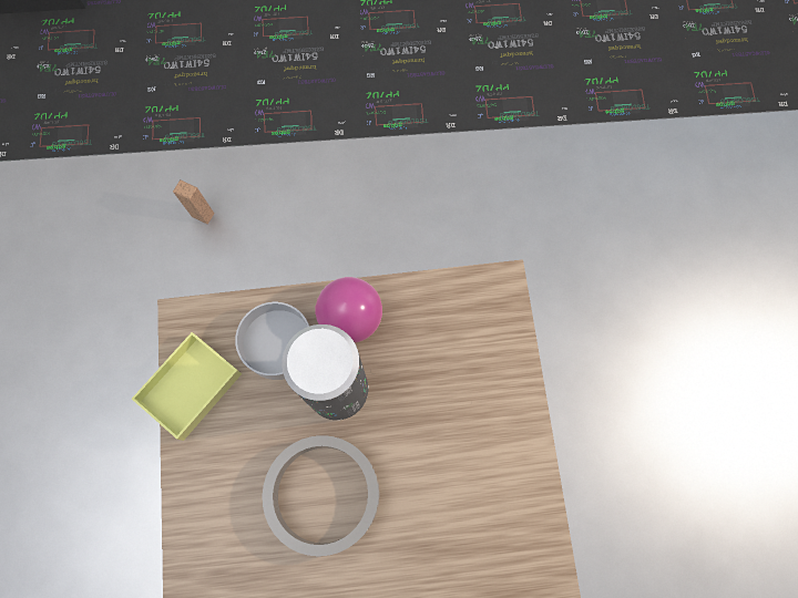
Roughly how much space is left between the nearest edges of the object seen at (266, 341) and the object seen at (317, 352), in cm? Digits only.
0.8
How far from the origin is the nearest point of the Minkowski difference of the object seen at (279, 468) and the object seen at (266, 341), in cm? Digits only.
5.6
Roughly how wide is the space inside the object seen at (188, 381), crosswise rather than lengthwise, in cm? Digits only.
4.9
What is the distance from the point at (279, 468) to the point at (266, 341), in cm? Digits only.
11.2
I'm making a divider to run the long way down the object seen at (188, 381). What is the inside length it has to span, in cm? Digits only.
7.0
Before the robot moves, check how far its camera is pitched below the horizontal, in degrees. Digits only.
74
